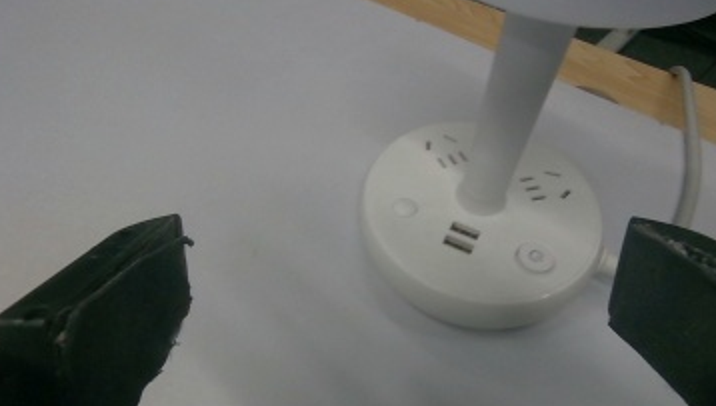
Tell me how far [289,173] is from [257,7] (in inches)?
8.10

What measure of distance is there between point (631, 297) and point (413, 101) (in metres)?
0.241

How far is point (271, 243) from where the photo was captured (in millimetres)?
232

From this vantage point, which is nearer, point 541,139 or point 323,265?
point 323,265

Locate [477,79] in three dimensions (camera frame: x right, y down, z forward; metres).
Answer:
(0.087, -0.091, 0.321)

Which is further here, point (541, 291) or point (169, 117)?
point (169, 117)

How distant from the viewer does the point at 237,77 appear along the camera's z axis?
32.3 centimetres

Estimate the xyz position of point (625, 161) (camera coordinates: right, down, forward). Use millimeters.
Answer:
(165, -26, 270)

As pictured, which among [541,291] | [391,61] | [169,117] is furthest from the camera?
[391,61]

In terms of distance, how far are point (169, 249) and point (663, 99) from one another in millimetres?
380

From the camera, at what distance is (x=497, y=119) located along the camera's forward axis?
0.547 ft

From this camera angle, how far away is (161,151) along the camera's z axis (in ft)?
0.905

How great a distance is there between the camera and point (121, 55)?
34.2cm

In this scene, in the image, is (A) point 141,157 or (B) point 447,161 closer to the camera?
(B) point 447,161

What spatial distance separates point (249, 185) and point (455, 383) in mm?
155

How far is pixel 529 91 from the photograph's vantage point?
0.507ft

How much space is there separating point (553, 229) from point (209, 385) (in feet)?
0.555

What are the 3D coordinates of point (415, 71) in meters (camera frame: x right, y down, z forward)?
(0.043, -0.099, 0.327)

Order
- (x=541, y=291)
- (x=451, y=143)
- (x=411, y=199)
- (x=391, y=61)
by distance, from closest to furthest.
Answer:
1. (x=541, y=291)
2. (x=411, y=199)
3. (x=451, y=143)
4. (x=391, y=61)

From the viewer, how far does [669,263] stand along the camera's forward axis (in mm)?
74

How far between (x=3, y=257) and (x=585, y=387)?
294 millimetres

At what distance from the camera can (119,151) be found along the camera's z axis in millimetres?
276

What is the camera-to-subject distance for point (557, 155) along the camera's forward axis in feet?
0.761
